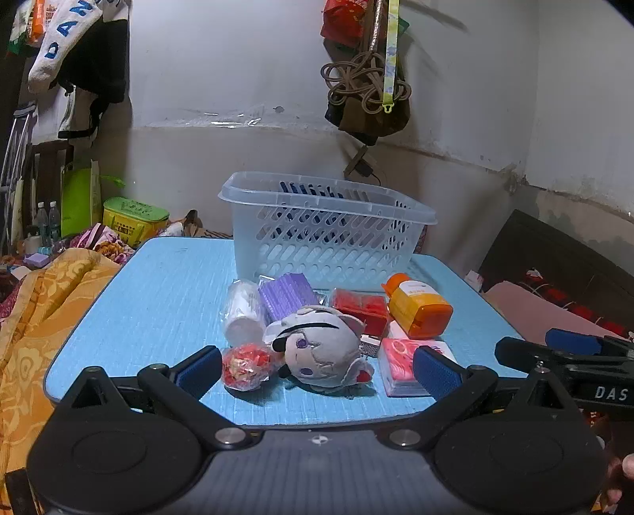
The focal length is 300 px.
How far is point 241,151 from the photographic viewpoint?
1.017 meters

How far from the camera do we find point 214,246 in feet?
1.564

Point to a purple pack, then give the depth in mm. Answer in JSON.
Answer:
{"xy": [287, 295], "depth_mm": 271}

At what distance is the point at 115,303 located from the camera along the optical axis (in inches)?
11.41

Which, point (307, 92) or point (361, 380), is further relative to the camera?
point (307, 92)

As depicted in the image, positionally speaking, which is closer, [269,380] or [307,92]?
[269,380]

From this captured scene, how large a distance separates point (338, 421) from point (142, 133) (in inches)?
47.90

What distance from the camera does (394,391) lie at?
0.236 metres

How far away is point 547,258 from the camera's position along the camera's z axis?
91.7cm

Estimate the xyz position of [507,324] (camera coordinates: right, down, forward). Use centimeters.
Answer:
(29.3, 6.7, 38.0)

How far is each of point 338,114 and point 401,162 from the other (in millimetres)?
386

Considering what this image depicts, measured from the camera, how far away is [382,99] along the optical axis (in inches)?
28.41

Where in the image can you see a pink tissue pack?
(408, 367)

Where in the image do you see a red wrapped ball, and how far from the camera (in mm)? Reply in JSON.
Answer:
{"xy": [246, 367], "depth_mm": 210}

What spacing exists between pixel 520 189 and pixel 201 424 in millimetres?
1585

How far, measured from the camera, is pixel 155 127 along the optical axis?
0.919 m

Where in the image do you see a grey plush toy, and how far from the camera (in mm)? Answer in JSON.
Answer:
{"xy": [321, 349], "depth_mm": 211}

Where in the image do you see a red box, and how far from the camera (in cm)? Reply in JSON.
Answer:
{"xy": [363, 309], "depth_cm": 29.1}

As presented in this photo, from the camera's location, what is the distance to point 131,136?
0.914 m

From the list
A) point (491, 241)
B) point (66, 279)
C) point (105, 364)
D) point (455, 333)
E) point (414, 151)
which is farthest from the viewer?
point (491, 241)

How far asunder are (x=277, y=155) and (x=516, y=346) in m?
1.064

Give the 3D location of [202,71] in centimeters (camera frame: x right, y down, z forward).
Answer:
(-43.0, -79.4, 85.2)

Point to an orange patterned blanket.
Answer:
(44, 317)
